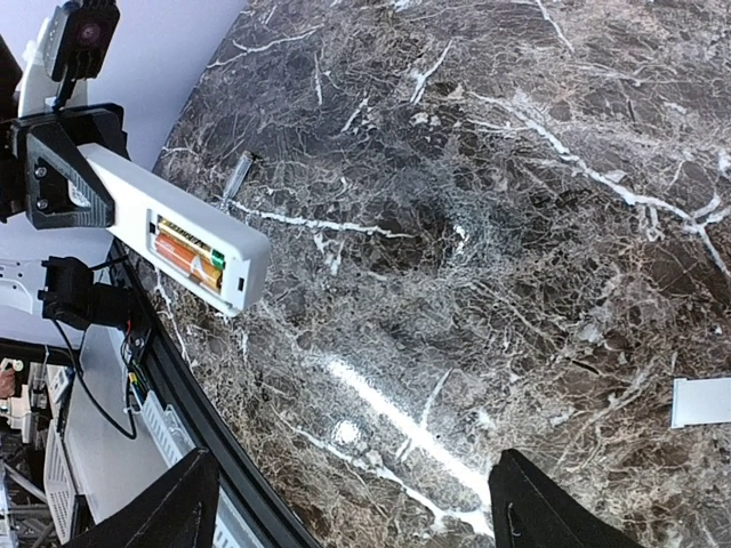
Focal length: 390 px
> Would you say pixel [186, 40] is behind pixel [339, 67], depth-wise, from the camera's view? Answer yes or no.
yes
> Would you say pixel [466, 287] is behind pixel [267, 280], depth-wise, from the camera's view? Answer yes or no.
no
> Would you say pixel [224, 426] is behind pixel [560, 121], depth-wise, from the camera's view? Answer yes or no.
yes
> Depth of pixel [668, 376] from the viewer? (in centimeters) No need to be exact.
16 centimetres
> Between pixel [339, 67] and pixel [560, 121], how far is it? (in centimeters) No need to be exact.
23 centimetres
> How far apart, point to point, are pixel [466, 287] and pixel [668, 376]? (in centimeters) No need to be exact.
14 centimetres
